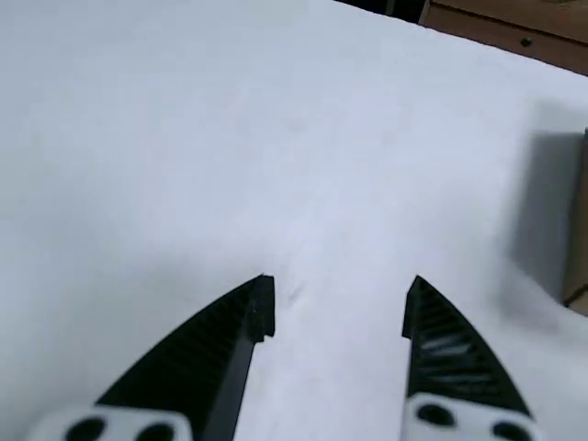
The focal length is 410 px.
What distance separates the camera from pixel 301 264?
219mm

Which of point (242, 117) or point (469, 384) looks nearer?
point (469, 384)

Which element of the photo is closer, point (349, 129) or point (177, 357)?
point (177, 357)

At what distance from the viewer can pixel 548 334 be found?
20.5cm

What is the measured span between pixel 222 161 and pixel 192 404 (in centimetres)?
19.3

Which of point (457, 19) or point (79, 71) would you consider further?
point (457, 19)

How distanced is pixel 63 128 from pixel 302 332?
200 mm

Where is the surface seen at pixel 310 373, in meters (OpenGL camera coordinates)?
(0.007, -0.069, -0.187)

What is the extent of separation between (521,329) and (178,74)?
27.1cm

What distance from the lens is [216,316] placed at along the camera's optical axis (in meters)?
0.11

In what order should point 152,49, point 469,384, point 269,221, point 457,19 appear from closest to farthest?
point 469,384 < point 269,221 < point 152,49 < point 457,19

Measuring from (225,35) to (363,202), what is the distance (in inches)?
7.51

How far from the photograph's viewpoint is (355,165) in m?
0.26

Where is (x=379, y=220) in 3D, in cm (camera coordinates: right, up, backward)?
(4.9, 0.0, -23.8)

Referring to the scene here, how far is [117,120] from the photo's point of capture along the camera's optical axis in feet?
0.90

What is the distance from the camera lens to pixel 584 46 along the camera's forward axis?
0.94 m

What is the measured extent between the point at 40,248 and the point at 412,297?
0.19 meters

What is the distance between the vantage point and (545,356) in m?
0.20

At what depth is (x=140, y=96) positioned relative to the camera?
28.8 cm

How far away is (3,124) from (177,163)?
119 millimetres

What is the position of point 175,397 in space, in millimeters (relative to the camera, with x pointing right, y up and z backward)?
(-24, -35, -82)

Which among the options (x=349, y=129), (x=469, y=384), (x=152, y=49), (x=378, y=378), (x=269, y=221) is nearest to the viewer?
(x=469, y=384)

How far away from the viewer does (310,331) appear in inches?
7.80
